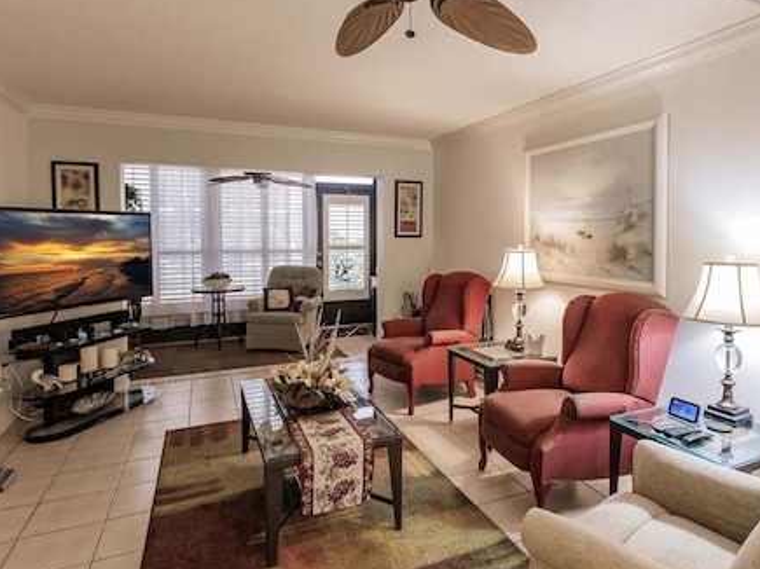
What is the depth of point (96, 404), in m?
3.764
